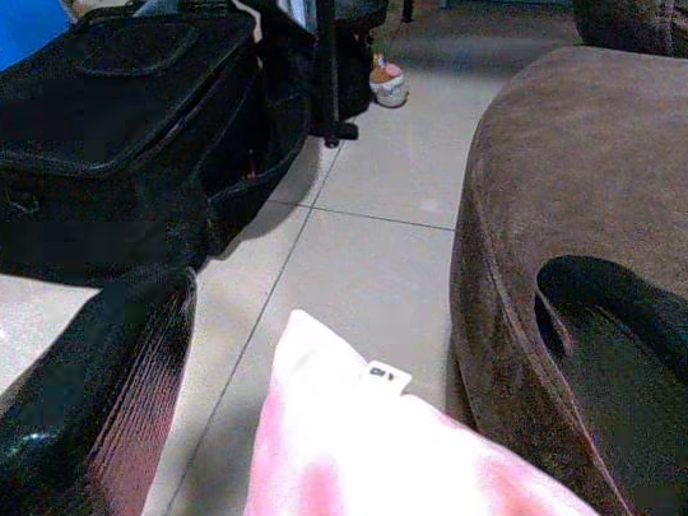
Prompt: Estimate the true distance between the spot at (492, 335) and the spot at (561, 144). I need it in centimetres.
Response: Roughly 12.9 centimetres in a straight line.

Prompt: Does the spot at (483, 367) appear deeper in the image than the spot at (441, 366)? Reply YES or NO.
Response: NO

Prompt: Taking depth into account, what's the distance between the spot at (441, 366) and the spot at (126, 210), in centimetres?
Response: Approximately 44.4 centimetres.

Prompt: Of the spot at (492, 335) and the spot at (270, 209), which is a longer way from the camera?
Response: The spot at (270, 209) is more distant.

Prompt: In this picture, how far from the camera is the spot at (275, 258), in centimetres?
Response: About 79.6 centimetres from the camera.

Prompt: Give me the direct distance from the spot at (275, 258) to the spot at (270, 209). I need it in centimetres.
Response: Straight line: 11.3 centimetres.

